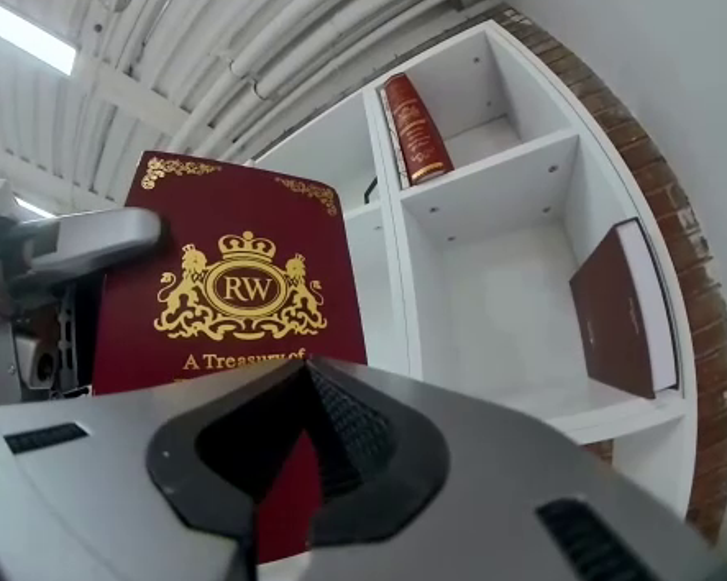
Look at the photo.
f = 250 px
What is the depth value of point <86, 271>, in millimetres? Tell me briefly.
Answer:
It's about 77 mm away.
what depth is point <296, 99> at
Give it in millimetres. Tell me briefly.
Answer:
Its depth is about 957 mm.
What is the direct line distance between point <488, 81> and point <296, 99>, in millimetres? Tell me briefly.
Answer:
Just about 957 mm.
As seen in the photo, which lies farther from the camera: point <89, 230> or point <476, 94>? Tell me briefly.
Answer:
Farther: point <476, 94>
